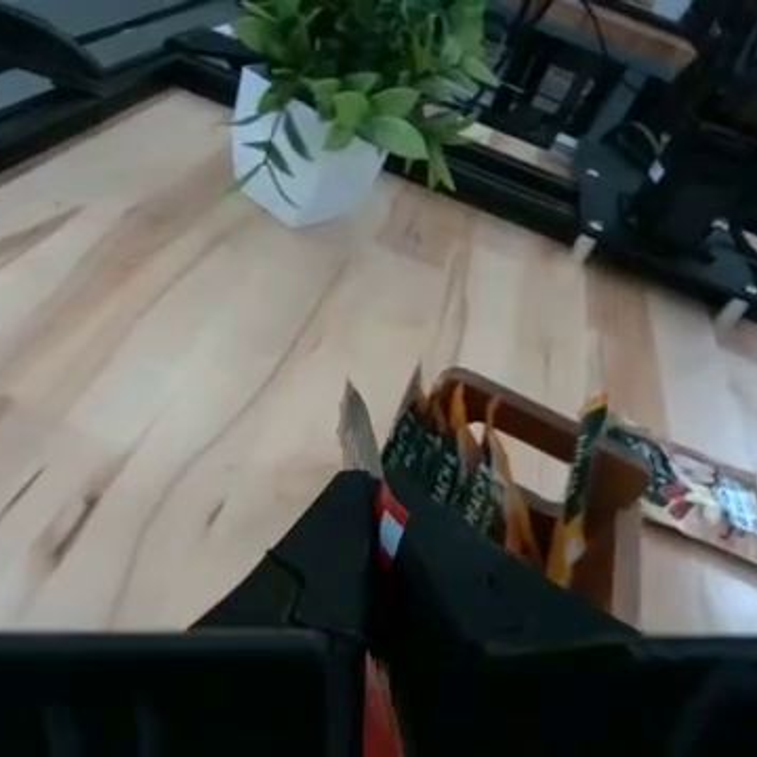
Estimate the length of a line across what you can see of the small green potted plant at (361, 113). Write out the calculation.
Real size ≈ 11.7 cm
Opposite edges: (236, 113), (465, 113)
Apparent size = 465 - 236 = 229 px
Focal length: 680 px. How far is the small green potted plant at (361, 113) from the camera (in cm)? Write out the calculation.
Depth = focal length · real size / apparent size = 680 · 11.7 / 229 = 34.7 cm
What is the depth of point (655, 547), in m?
0.271
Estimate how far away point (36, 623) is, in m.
0.183
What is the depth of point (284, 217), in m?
0.382
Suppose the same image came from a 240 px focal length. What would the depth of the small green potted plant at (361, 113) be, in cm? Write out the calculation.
Depth = focal length · real size / apparent size = 240 · 11.7 / 229 = 12.3 cm
